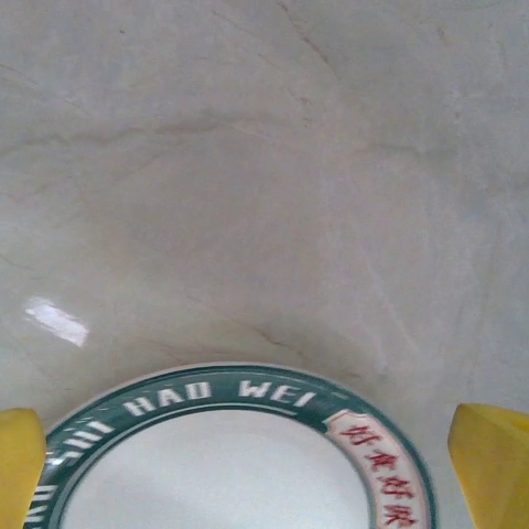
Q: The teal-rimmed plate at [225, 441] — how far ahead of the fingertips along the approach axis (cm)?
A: Around 5.8cm.
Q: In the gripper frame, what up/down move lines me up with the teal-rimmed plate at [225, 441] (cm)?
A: 6.9cm down.
